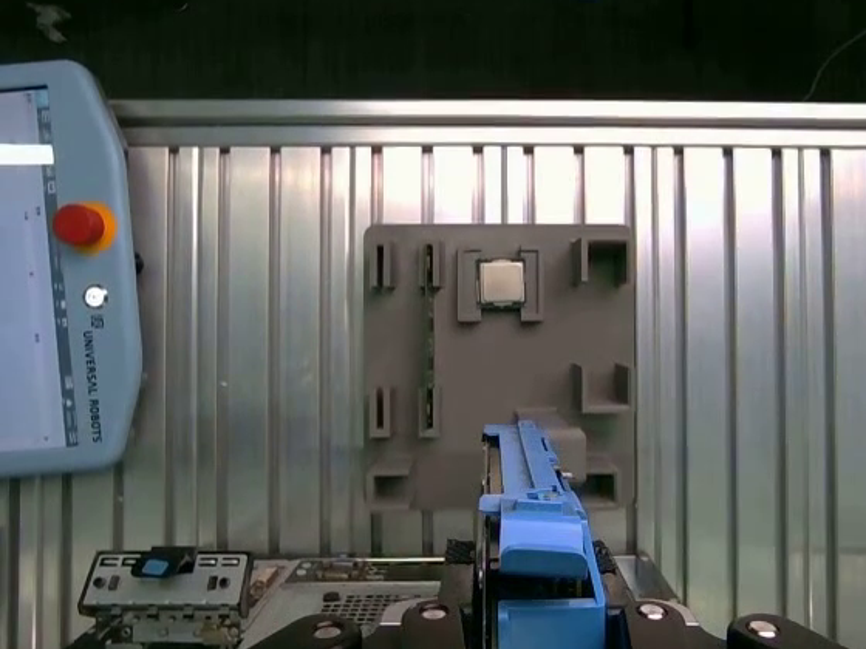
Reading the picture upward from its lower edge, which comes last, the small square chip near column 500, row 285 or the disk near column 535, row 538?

the small square chip

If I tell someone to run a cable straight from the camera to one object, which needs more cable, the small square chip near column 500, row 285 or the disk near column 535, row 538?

the small square chip

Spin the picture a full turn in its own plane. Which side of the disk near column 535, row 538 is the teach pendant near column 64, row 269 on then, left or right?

left

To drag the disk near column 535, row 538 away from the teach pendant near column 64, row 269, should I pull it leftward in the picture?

no

